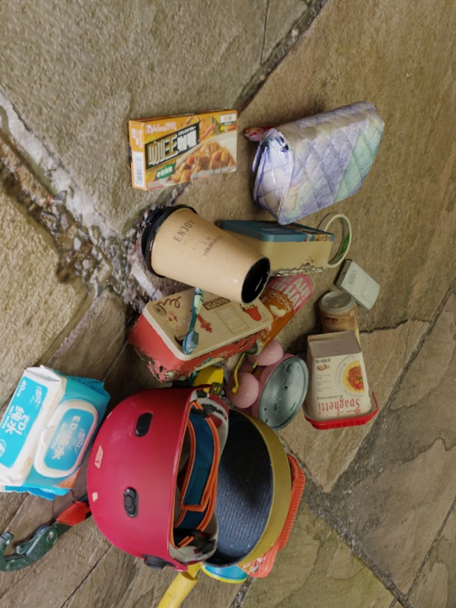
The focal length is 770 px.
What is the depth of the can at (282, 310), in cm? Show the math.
Opposite edges: (312, 279), (247, 352)
True span parallel to the image plane ≈ 13.6 cm
Span in the image = √((312 - 247)² + (352 - 279)²) = 98 px
Depth = focal length × true span / span in the image = 770 × 13.6 / 98 = 106.9 cm
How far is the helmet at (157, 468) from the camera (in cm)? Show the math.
Opposite edges: (159, 388), (159, 568)
True span parallel to the image plane ≈ 20.2 cm
Span in the image = 568 - 388 = 180 px
Depth = focal length × true span / span in the image = 770 × 20.2 / 180 = 86.4 cm
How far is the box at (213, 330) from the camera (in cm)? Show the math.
Opposite edges: (138, 353), (261, 301)
True span parallel to the image plane ≈ 16.5 cm
Span in the image = √((261 - 138)² + (353 - 301)²) = 134 px
Depth = focal length × true span / span in the image = 770 × 16.5 / 134 = 94.8 cm
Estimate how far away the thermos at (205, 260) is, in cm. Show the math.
Opposite edges: (142, 229), (270, 272)
True span parallel to the image plane ≈ 15.6 cm
Span in the image = √((270 - 142)² + (272 - 229)²) = 135 px
Depth = focal length × true span / span in the image = 770 × 15.6 / 135 = 89.0 cm
